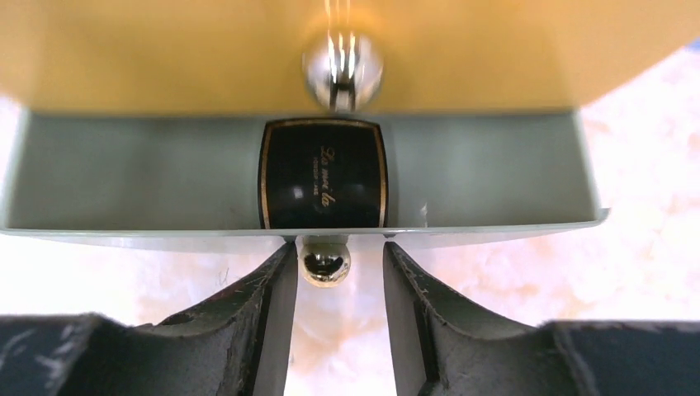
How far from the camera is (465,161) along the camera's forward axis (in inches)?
6.67

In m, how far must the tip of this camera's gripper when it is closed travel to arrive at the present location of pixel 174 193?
0.077

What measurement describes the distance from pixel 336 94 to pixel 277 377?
0.082m

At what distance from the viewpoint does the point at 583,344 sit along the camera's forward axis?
0.106ft

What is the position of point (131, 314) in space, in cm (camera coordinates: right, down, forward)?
(-12.2, 6.4, 19.8)

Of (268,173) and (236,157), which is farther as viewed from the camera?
(236,157)

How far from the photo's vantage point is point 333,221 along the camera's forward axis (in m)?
0.138

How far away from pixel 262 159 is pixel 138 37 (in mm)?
59

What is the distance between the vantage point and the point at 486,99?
13.0cm

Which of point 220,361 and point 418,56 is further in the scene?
point 418,56

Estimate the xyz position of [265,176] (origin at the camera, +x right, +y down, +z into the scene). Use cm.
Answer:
(-3.3, -0.9, 13.9)

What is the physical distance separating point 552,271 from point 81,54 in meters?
0.259

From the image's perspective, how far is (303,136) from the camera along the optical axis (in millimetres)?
144

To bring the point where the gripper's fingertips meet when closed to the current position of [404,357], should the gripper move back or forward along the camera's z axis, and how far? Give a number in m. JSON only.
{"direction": "back", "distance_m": 0.051}

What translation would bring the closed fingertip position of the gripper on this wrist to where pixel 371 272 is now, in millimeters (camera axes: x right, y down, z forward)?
(17, 23, 68)

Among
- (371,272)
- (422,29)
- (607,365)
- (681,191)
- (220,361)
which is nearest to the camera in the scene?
(607,365)

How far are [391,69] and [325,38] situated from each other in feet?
0.086

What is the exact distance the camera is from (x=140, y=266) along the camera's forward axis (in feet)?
0.669

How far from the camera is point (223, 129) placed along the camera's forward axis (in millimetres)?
165

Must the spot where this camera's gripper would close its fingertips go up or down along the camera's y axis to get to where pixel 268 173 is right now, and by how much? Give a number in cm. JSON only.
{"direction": "up", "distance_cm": 3.1}

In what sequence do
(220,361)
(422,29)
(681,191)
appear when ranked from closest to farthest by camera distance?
(220,361), (422,29), (681,191)

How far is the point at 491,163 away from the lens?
16.6 cm

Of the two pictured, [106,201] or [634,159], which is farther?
[634,159]

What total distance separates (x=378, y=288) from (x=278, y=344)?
0.389 ft

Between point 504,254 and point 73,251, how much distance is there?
259 mm

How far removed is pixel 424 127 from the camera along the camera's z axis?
0.174 m

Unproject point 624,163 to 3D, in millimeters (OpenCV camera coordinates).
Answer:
(197, -26, 254)
